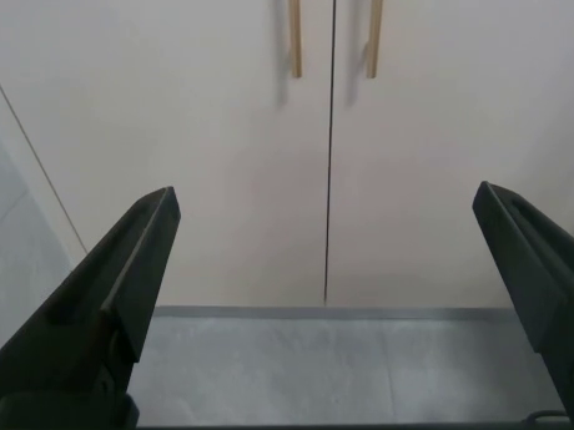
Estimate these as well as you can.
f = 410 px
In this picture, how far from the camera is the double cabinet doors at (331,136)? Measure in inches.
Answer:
The double cabinet doors at (331,136) sits about 20.0 inches away.
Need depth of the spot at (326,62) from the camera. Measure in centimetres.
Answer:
44.6 centimetres or so.
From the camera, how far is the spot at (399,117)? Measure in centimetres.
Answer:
Looks like 48.6 centimetres.
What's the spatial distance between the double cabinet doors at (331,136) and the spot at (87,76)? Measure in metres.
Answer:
It's about 0.294 metres.
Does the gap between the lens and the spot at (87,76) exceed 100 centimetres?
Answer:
no
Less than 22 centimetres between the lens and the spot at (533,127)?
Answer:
no
